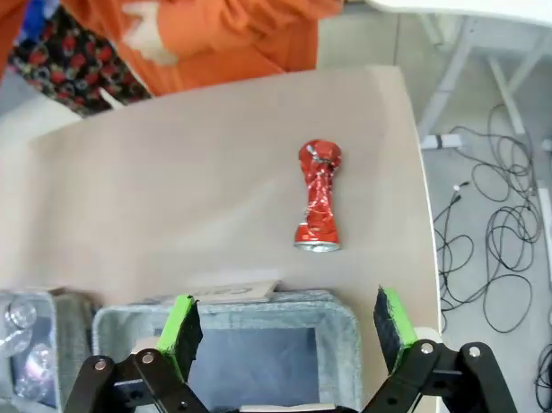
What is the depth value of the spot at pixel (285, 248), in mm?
388
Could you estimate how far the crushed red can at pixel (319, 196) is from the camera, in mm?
350
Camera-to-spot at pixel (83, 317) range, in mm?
364
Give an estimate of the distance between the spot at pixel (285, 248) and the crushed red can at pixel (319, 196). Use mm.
80
